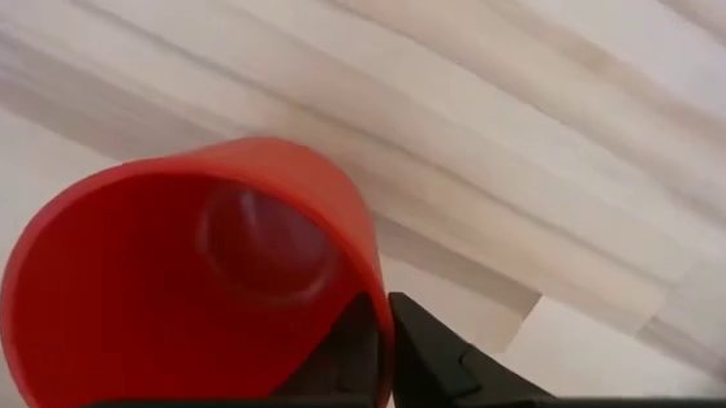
Compute the lateral displacement of the red mug seen at x=193, y=261 from the center of the fingertips.
Left 6.6cm
Along the approach direction, how far is the red mug seen at x=193, y=261 past the fingertips?
4.2cm
